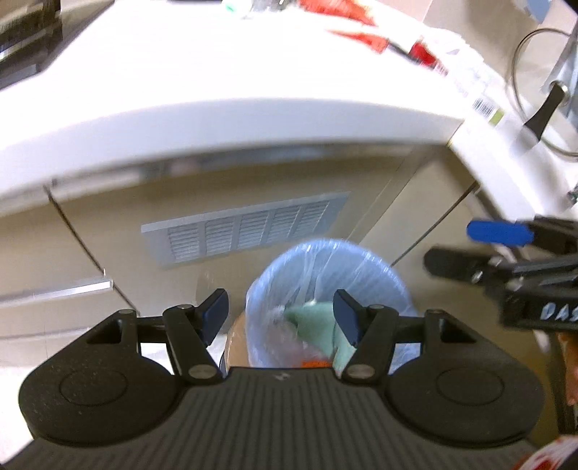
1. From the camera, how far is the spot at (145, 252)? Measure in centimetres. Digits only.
26
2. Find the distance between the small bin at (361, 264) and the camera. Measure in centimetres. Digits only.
39
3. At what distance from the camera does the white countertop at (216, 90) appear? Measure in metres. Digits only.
0.13
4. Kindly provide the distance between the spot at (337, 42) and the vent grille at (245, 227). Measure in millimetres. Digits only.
232
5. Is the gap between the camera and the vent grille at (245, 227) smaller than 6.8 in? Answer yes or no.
No
